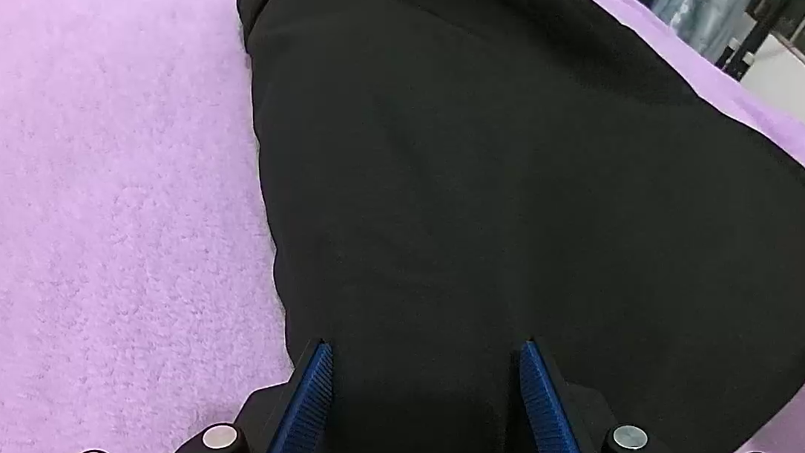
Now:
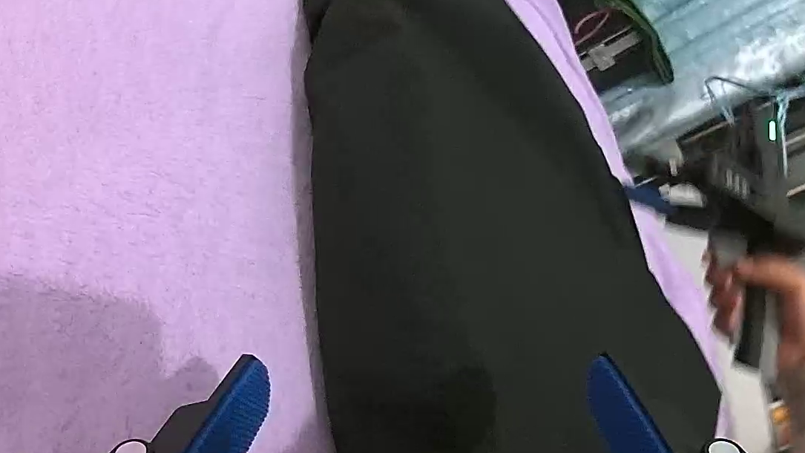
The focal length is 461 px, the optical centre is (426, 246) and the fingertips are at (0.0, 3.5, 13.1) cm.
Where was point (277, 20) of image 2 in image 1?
[229, 44]
